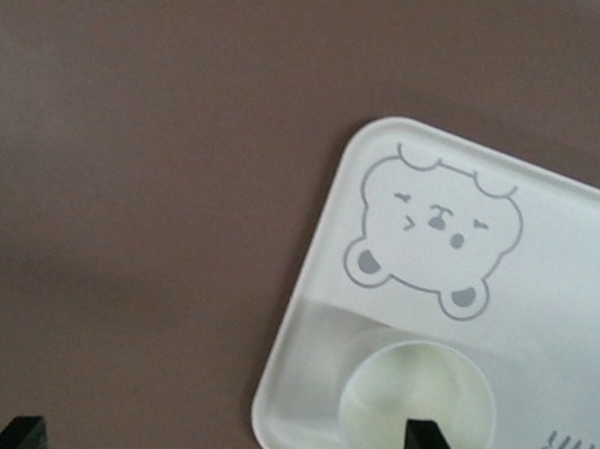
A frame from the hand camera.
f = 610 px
Q1. So how far away from us is point <379, 238> in this picture in meters? Tell me briefly.
A1. The z-distance from the camera to point <379, 238> is 0.375 meters.

Q2. How far from the camera would you say point <508, 359> is in meters? Tell me briefly.
A2. Along the camera's viewing axis, point <508, 359> is 0.384 meters out.

Q3. What is the direct line distance between point <196, 122> and point <323, 301> in meters? Tell me briefly.
A3. The direct distance between point <196, 122> and point <323, 301> works out to 0.134 meters.

Q4. distance from camera to point <323, 301> in meters? Tell me briefly.
A4. Point <323, 301> appears at a camera distance of 0.373 meters.

Q5. what is distance between point <379, 238> and point <121, 61>
(Unit: meters) Tell me briefly.
A5. distance from point <379, 238> to point <121, 61> is roughly 0.191 meters

Q6. Where along the depth axis is point <121, 61>, counting from the camera in meters? Tell me briefly.
A6. Looking through the camera, point <121, 61> is about 0.364 meters away.

